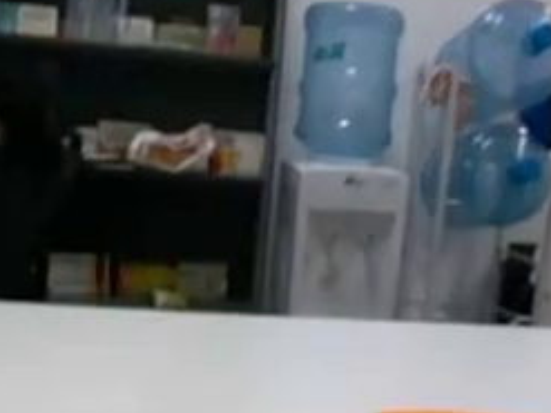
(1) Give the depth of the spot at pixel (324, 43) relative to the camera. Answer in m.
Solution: 1.950 m
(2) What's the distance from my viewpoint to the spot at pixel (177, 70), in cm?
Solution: 215.3 cm
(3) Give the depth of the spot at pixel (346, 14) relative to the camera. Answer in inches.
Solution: 75.6 in
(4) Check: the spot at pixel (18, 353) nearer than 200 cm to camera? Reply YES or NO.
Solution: YES
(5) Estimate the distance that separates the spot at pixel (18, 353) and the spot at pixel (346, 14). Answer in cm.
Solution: 144.2 cm
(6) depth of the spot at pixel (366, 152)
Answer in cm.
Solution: 202.0 cm
